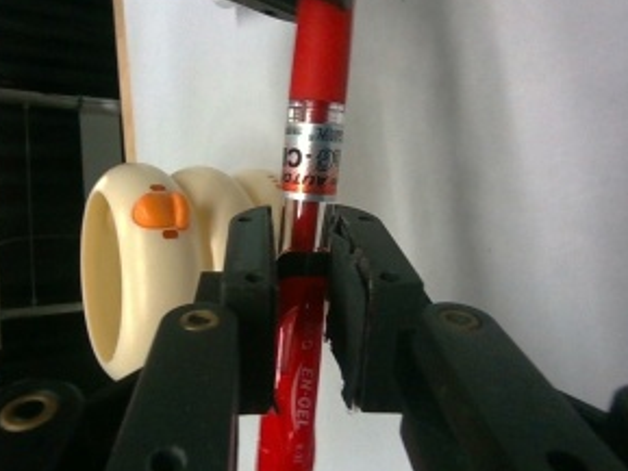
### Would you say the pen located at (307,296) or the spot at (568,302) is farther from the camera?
spot at (568,302)

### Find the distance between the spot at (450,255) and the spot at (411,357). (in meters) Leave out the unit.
0.112

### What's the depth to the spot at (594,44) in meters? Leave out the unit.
0.142

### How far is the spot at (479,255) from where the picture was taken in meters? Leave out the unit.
0.172

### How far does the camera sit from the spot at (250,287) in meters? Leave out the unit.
0.075

